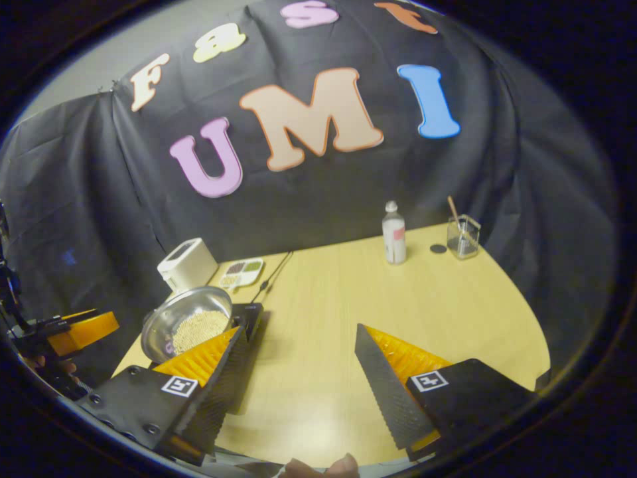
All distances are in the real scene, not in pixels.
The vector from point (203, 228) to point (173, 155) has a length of 34.9 cm.
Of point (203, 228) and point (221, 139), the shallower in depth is point (221, 139).
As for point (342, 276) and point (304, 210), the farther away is point (304, 210).
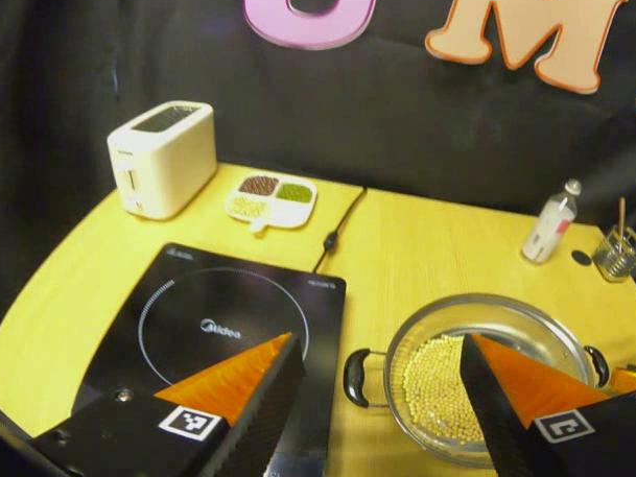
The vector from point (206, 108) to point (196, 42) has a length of 16.1 cm.
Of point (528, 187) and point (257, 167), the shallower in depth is point (528, 187).
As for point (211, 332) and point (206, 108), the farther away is point (206, 108).
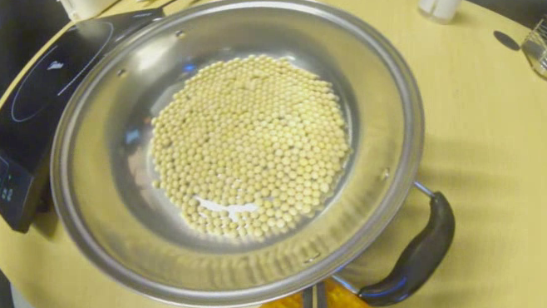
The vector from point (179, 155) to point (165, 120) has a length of 4.4 cm.
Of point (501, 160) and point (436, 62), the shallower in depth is point (501, 160).
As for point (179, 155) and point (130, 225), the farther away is point (179, 155).
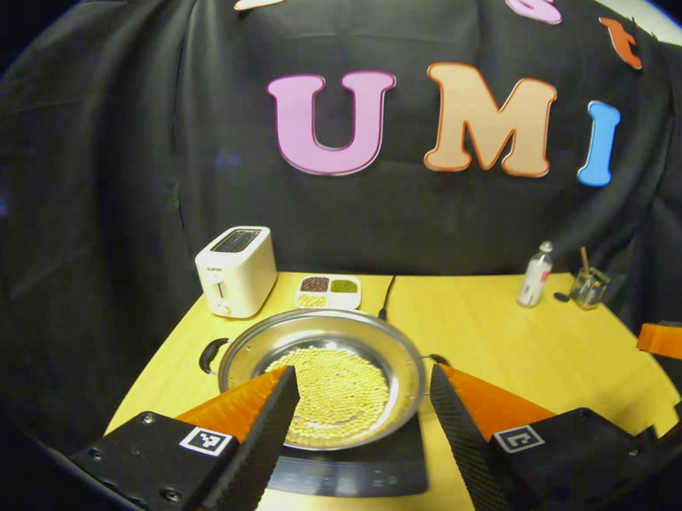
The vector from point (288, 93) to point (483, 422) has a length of 71.9 cm.
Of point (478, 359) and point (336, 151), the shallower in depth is point (478, 359).
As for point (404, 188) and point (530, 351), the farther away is point (404, 188).
